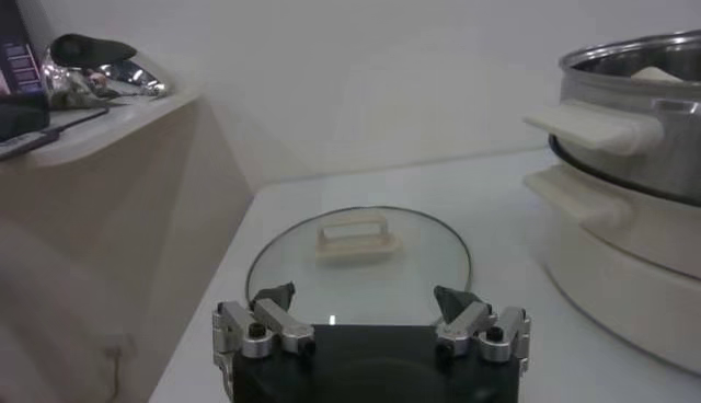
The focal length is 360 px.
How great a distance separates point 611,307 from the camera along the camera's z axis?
1.004 feet

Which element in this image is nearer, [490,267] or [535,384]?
[535,384]

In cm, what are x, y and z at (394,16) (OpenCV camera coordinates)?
(7.1, -30.9, 59.6)

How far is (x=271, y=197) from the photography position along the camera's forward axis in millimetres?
674

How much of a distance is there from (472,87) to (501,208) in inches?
9.70

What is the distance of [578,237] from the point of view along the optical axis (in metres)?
0.324

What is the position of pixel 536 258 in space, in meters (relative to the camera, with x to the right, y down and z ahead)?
(0.219, 0.066, 0.427)

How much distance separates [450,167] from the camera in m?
0.683

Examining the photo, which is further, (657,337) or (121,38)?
(121,38)

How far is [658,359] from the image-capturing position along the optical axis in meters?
0.297

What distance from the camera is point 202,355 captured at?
0.370 meters

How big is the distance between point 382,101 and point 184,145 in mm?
391

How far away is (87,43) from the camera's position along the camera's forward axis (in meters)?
0.559

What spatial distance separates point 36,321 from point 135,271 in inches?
13.21

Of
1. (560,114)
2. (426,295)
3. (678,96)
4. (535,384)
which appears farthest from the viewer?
(426,295)

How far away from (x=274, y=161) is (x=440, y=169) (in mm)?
324

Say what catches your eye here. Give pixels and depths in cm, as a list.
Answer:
- lid (356, 264): 46.2 cm

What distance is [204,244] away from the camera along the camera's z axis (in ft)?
2.628
